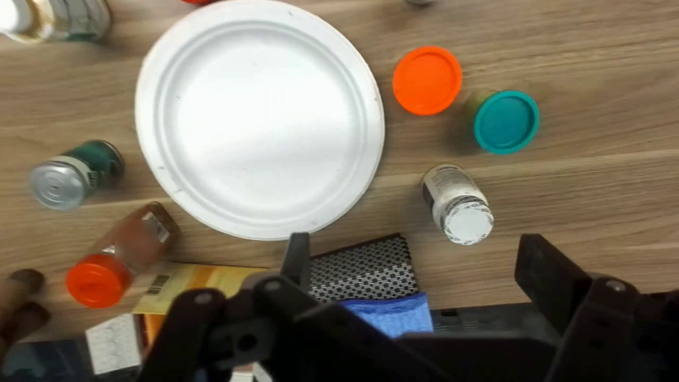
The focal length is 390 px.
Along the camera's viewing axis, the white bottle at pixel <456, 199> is 31.2 cm out.
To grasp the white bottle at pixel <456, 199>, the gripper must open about 4.4 cm.
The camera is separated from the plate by 35.7 cm.
